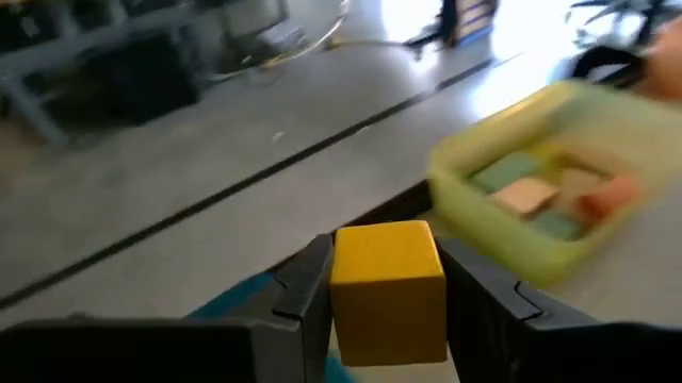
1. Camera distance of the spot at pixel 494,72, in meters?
About 2.208 meters
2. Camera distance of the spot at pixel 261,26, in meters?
About 3.004 meters
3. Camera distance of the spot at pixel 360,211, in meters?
About 1.489 meters
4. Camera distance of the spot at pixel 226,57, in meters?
About 2.841 meters
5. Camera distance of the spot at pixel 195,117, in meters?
About 2.322 meters
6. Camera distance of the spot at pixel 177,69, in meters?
About 2.346 meters
